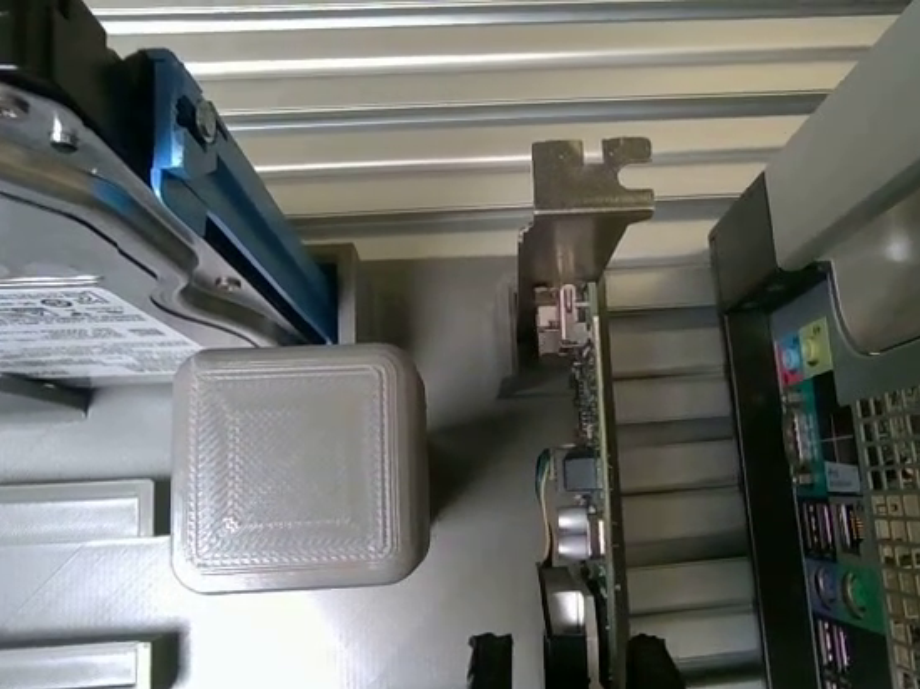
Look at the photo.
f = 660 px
1. I'd like to know which is nearer the camera: the grey block or the white label.
grey block
2. Looking at the grey block, how wide is it? Use centimetres. Digits only.
2.9
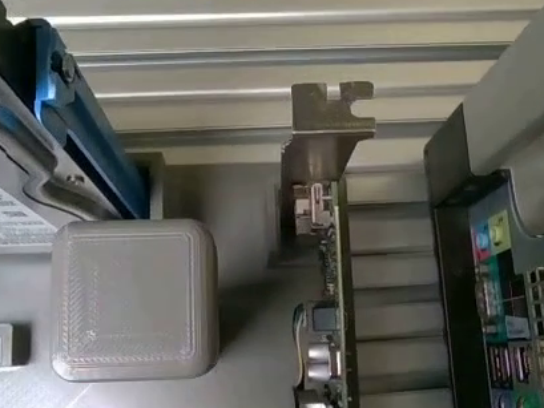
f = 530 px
3. Looking at the square grey block, how wide is it? Use centimetres. Digits only.
2.9
